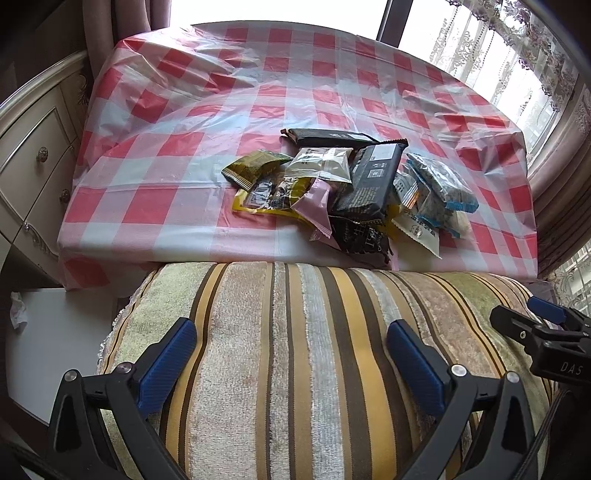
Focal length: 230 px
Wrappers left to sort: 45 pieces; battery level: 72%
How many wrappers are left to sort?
There are 45 pieces left to sort.
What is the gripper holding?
The gripper doesn't appear to be holding anything.
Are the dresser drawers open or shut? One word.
Shut
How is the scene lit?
Daylight comes in through the windows at the back.
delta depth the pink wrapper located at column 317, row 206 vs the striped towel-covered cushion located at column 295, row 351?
Approximately 7 centimetres
